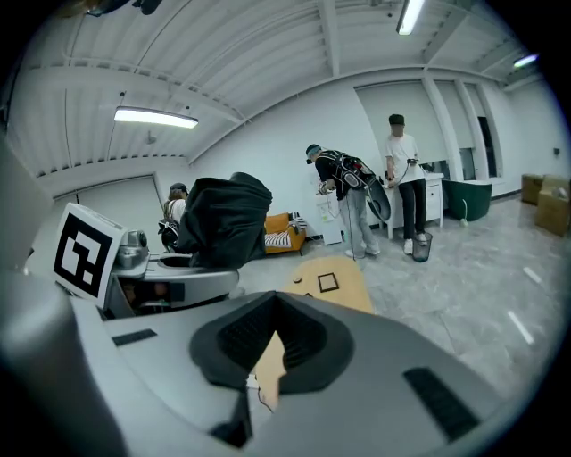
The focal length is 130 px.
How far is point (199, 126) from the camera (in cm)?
192.8
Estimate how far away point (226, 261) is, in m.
0.156
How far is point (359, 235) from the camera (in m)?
1.431
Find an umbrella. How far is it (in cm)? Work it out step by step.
Pixel: (228, 222)
Endpoints: (183, 214), (263, 226)
Span in pixels = sqrt((263 - 183)^2 + (226 - 214)^2) = 81 px
True span: about 9.7 cm
Distance = focal length * true span / span in pixels = 130 * 9.7 / 81 = 15.6 cm
